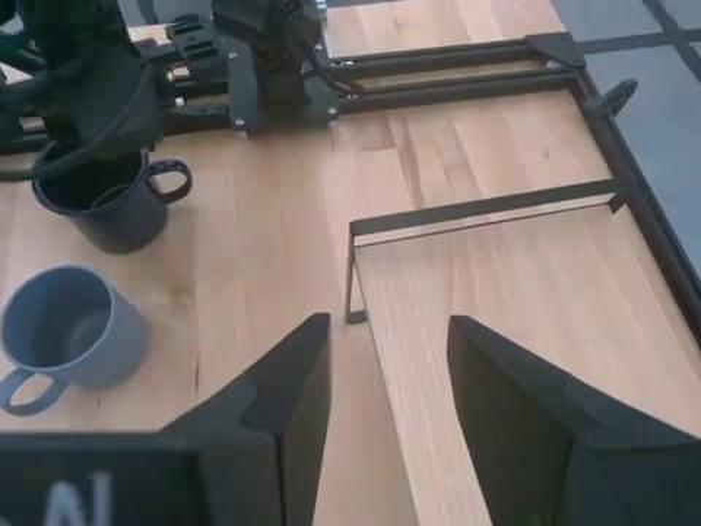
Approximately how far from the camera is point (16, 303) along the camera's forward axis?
1.221ft

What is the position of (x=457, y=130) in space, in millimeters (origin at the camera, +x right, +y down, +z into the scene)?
(128, -157, 567)

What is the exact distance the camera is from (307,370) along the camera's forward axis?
0.080 meters

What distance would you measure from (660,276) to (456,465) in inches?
14.06

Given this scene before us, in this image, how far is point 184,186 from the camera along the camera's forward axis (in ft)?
1.645

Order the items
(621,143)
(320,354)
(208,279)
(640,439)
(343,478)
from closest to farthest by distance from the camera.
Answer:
(640,439)
(320,354)
(343,478)
(208,279)
(621,143)

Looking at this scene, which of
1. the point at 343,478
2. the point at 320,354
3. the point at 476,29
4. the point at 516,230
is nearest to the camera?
the point at 320,354

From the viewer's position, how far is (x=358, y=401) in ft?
1.408

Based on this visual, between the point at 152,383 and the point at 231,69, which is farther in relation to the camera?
the point at 231,69

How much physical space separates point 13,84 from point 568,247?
384mm

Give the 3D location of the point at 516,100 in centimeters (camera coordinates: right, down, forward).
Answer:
(20.6, -20.2, 59.0)

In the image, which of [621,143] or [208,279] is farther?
[621,143]

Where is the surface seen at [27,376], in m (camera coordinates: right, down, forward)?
(-0.256, 0.089, 0.372)

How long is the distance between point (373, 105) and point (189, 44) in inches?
10.57

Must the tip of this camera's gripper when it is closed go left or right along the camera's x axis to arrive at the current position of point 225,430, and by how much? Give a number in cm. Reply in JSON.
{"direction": "left", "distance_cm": 2.6}

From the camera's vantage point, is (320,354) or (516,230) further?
(516,230)

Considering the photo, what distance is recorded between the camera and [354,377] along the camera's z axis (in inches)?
17.26

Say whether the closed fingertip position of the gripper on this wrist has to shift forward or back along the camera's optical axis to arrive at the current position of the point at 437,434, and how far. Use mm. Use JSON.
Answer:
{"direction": "forward", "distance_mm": 168}

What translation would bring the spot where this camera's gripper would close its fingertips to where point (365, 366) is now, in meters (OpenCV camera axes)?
(0.004, 0.077, 0.335)

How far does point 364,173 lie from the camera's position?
1.765 feet

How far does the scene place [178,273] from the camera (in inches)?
18.84

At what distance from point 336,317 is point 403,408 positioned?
19.0 centimetres

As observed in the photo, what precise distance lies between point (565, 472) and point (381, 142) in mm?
524

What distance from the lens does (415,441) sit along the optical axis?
274 millimetres

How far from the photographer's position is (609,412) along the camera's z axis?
0.216 feet

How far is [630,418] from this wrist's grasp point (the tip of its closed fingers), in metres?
0.053

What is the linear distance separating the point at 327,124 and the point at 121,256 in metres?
0.273
